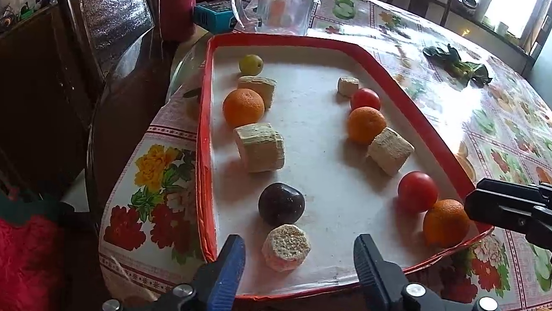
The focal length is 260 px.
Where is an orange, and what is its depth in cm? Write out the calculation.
Position in the image: (243, 105)
Endpoints: (223, 111), (263, 101)
Span in the image = sqrt((263 - 223)^2 + (111 - 101)^2) = 41 px
Actual span ≈ 3.4 cm
Depth = focal length * actual span / span in the image = 260 * 3.4 / 41 = 21.6 cm
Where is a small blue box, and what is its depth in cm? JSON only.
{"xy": [215, 16], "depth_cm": 33.2}
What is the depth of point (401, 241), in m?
0.171
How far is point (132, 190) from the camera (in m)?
0.164
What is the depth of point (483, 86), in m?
0.434
